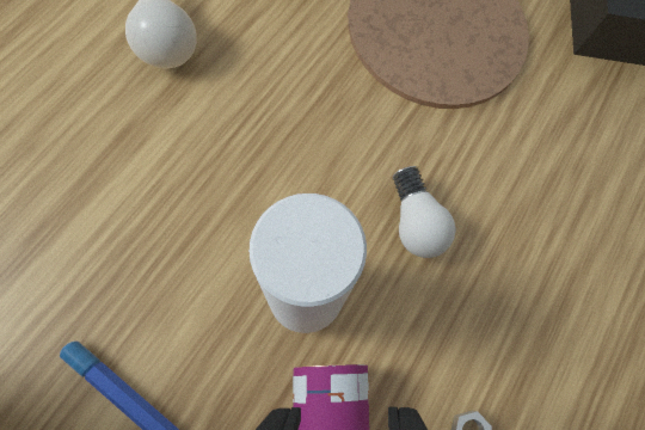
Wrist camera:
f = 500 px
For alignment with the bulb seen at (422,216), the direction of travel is right.
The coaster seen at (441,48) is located 17 cm from the end effector's fingertips.
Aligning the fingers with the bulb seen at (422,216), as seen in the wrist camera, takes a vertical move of 5 cm up.
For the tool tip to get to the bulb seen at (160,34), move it 8 cm to the left, 12 cm up and 7 cm forward.
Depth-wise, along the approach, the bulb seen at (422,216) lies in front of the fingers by 6 cm.
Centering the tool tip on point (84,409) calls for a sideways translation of 9 cm to the left.
